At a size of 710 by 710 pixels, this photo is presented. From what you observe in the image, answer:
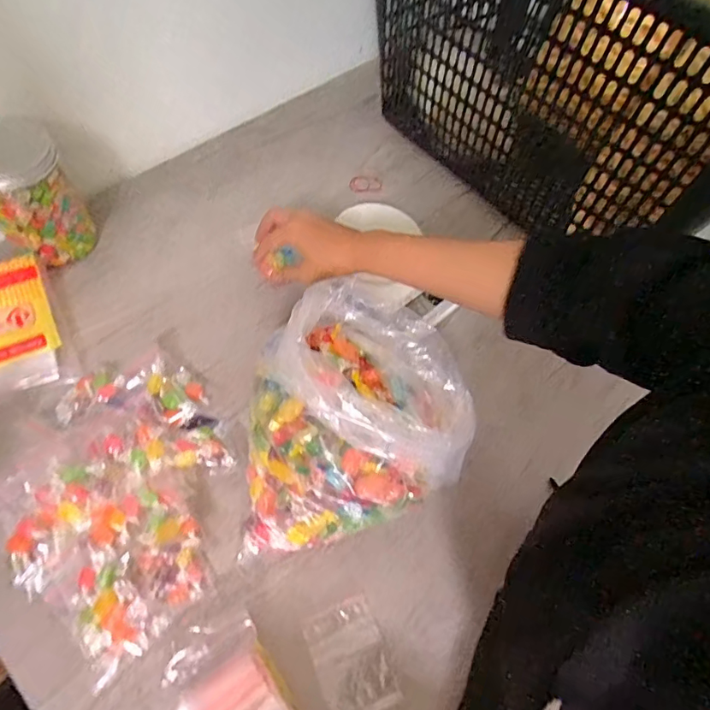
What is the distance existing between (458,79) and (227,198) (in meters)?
0.33

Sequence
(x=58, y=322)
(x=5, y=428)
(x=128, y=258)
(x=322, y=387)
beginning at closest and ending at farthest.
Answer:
(x=322, y=387) < (x=5, y=428) < (x=58, y=322) < (x=128, y=258)

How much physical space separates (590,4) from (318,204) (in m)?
0.37

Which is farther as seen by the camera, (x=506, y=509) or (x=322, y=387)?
(x=506, y=509)

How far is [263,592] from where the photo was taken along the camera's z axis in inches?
16.10

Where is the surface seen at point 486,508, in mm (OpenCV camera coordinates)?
(132, 154, 478)

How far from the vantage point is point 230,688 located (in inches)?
14.16

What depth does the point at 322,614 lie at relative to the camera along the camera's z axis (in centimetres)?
40.5

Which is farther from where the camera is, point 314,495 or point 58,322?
point 58,322

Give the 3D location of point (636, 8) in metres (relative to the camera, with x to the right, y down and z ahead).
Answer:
(0.220, -0.271, 0.372)

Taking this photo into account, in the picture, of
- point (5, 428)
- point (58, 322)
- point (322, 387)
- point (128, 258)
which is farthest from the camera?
point (128, 258)

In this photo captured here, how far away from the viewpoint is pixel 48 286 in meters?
0.51

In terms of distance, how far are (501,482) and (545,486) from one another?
0.141 feet

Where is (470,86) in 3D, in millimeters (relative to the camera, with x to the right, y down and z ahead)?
(133, -309, 548)

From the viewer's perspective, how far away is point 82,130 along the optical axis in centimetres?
56.2

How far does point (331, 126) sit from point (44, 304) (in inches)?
18.42

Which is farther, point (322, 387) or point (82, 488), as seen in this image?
point (82, 488)

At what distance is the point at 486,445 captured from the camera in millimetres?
515

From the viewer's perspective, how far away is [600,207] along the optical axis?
0.52 meters

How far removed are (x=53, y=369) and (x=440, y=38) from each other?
1.811 feet

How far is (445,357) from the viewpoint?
42.5cm

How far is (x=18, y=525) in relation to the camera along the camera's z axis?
391mm

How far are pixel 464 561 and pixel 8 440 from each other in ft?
1.43
